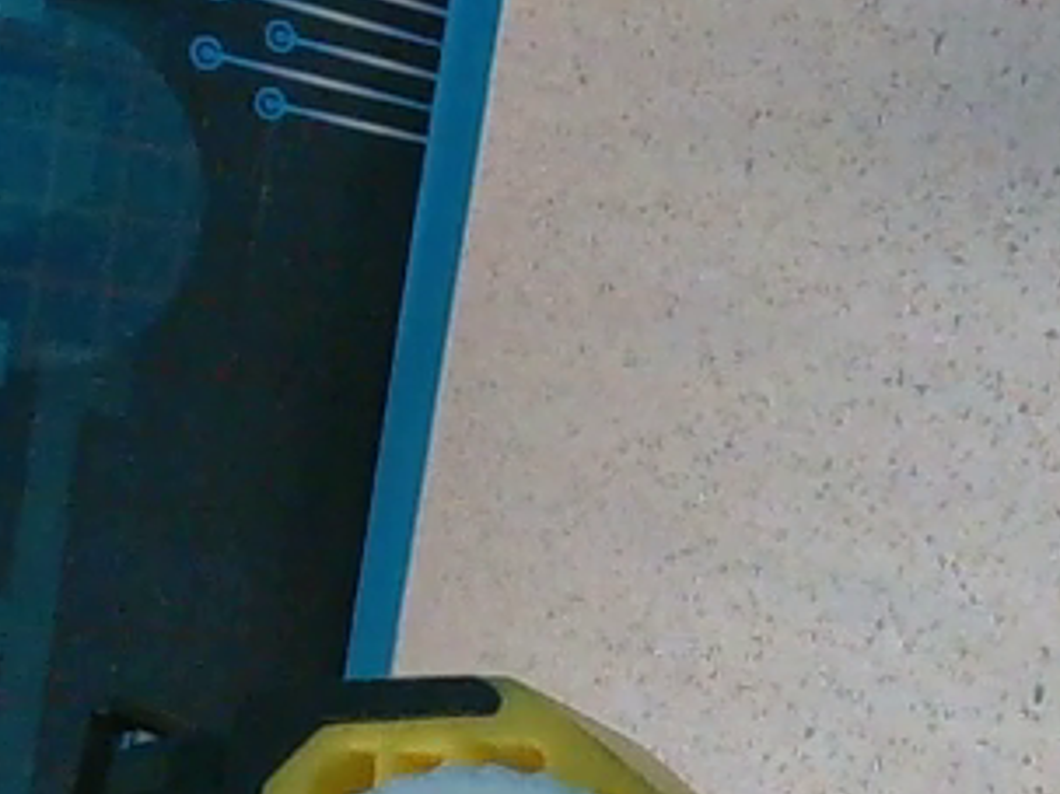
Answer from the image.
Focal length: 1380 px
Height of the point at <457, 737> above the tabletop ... 25.4 cm
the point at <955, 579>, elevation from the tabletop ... 0.0 cm
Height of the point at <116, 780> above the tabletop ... 28.6 cm
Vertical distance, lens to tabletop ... 34.8 cm
